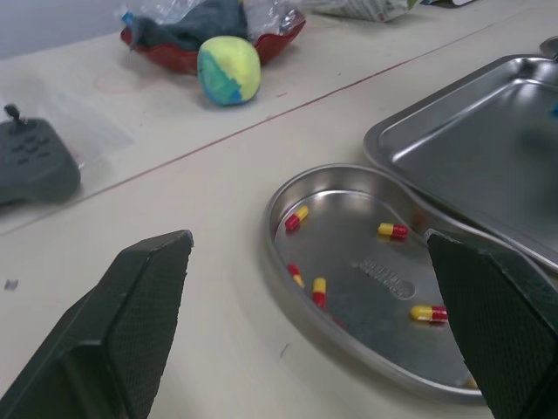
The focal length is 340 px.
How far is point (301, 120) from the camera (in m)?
0.345
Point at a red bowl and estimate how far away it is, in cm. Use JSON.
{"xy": [188, 59], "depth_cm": 39.2}
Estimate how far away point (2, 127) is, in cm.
27.3
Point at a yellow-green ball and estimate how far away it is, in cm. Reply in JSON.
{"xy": [229, 71], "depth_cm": 33.6}
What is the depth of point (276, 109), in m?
0.363
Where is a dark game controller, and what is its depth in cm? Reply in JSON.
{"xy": [30, 161], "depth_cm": 24.3}
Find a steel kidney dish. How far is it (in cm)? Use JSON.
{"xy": [272, 219], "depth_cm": 22.5}
